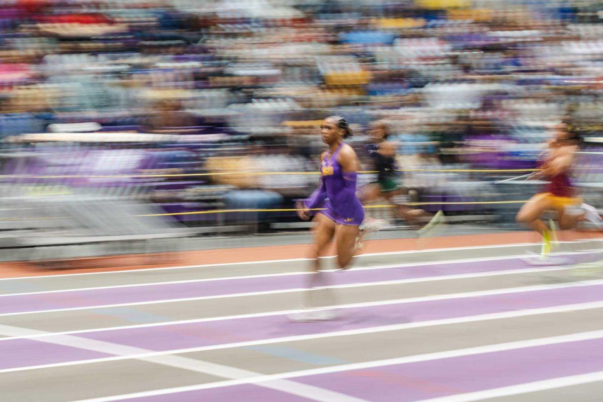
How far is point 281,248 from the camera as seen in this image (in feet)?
42.9

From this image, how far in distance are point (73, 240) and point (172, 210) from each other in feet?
9.36

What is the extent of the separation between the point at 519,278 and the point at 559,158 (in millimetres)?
1528

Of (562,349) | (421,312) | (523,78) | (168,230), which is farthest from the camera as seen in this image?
(523,78)

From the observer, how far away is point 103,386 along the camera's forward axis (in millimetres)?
5809

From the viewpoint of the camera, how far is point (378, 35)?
19.0 meters

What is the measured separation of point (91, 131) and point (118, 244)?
410cm

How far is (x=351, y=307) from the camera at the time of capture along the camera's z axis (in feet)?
28.0

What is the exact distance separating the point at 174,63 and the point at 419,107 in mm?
5018

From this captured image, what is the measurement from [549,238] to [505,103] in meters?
7.53

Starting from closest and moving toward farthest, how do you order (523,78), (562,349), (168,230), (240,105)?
(562,349) < (168,230) < (240,105) < (523,78)

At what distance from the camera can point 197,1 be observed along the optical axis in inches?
710

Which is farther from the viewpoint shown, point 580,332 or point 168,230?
point 168,230

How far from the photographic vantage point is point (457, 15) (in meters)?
20.0

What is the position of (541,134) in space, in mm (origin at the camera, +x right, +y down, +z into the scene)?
(4942, -1369, 17641)

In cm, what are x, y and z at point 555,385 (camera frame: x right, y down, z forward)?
(170, 123, 575)

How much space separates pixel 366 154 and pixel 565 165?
216 inches

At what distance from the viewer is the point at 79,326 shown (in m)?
7.81

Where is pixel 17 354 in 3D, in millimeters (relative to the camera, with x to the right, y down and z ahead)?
(-2243, 1210, 6785)

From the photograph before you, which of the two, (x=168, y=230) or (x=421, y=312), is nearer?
(x=421, y=312)

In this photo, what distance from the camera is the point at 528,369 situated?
6.15 meters

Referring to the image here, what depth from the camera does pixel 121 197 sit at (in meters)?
12.2

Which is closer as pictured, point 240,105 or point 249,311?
point 249,311
